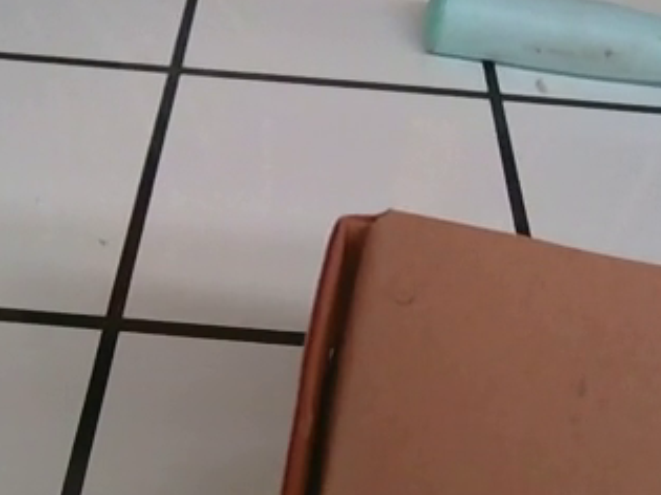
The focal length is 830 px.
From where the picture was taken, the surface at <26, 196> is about 8.3in away.
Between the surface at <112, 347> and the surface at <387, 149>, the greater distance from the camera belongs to the surface at <387, 149>.
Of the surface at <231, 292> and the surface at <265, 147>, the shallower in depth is the surface at <231, 292>.
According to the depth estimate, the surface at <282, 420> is 6.8in from the camera.
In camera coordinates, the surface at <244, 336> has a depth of 7.4in.
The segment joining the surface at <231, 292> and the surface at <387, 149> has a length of 2.7in.
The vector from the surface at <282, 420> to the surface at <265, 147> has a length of 3.5in.
